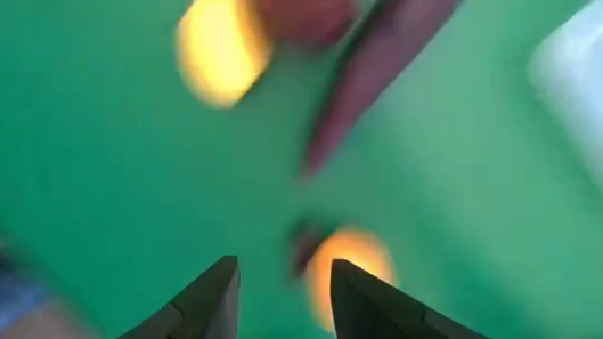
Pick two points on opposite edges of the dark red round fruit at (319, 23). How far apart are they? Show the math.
Physical size ~ 5.5 cm
Edges: (263, 23), (352, 23)
Apparent size = 352 - 263 = 89 px
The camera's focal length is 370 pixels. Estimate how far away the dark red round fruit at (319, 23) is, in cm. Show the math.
Depth = focal length * physical size / apparent size = 370 * 5.5 / 89 = 22.9 cm
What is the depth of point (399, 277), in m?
0.32
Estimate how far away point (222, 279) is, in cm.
8.8
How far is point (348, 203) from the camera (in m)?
0.30
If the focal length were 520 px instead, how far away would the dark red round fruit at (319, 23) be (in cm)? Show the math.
Depth = focal length * physical size / apparent size = 520 * 5.5 / 89 = 32.1 cm
